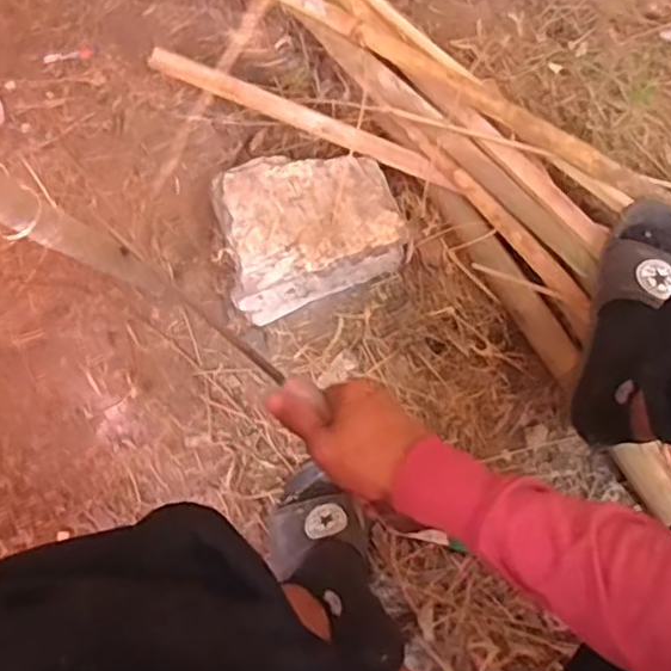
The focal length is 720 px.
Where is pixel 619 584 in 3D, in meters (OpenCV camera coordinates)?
(0.142, 0.123, 0.363)

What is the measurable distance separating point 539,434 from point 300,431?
43.5 centimetres

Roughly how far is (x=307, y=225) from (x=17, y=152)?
410mm

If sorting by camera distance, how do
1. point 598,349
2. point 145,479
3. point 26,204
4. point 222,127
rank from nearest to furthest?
1. point 26,204
2. point 598,349
3. point 145,479
4. point 222,127

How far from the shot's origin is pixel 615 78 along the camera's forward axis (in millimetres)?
876

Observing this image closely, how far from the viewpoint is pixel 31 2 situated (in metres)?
0.97

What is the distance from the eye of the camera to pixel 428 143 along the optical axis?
0.82 m

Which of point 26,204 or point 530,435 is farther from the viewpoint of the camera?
point 530,435

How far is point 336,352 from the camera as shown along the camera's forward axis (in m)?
0.85

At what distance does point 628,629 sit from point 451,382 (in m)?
0.49

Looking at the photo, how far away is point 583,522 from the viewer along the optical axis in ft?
1.25

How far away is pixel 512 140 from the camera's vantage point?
822 millimetres

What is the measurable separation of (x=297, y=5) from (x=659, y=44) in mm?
478

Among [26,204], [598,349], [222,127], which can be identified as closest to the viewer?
[26,204]

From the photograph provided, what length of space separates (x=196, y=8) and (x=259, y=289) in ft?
1.48

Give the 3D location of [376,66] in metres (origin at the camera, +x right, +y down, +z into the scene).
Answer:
(0.049, -0.317, 0.831)

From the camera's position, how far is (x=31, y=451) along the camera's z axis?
0.84 m

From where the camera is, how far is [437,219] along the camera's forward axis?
853 mm

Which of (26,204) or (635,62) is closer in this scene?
(26,204)

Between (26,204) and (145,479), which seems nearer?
(26,204)

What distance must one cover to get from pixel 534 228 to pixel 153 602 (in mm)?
592

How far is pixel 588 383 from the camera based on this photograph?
28.48 inches

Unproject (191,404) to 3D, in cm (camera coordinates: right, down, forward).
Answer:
(-16.5, 7.6, 84.5)
